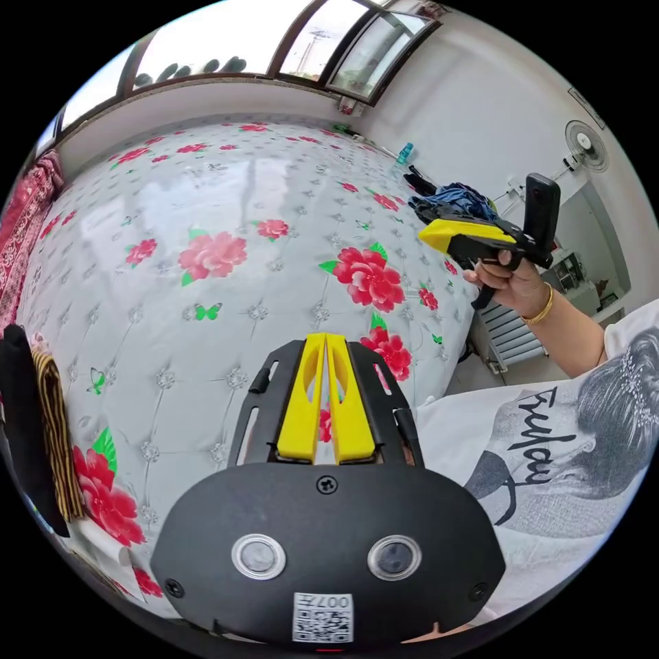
Estimate the distance between the camera and the surface at 363,230. Answer in a sentence.
Answer:
I'd say 0.487 meters.
How far apart, point to point, are the surface at 363,230 and the surface at 458,266? Tell me briefly.
Answer:
Estimated: 0.476 meters.
The surface at 222,293 or the surface at 461,339: which one is farther away from the camera? Answer in a sentence.
Answer:
The more distant is the surface at 461,339.
